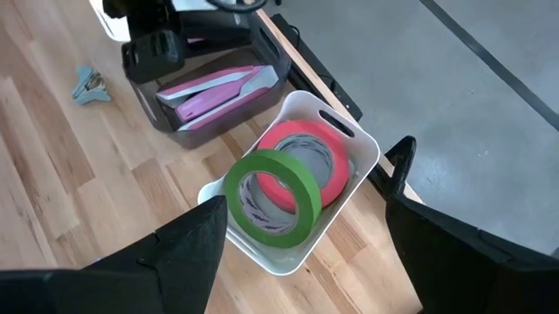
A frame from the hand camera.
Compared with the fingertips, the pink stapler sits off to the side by 8.9cm left.
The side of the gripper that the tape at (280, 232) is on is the left.
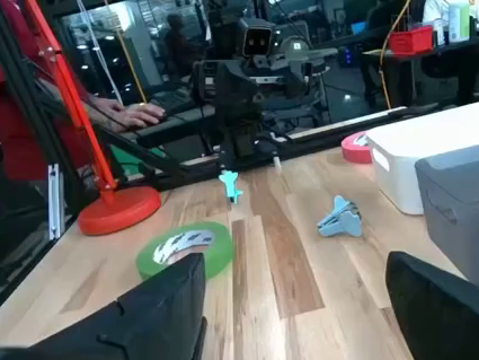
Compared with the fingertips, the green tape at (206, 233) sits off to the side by 9.2cm left.
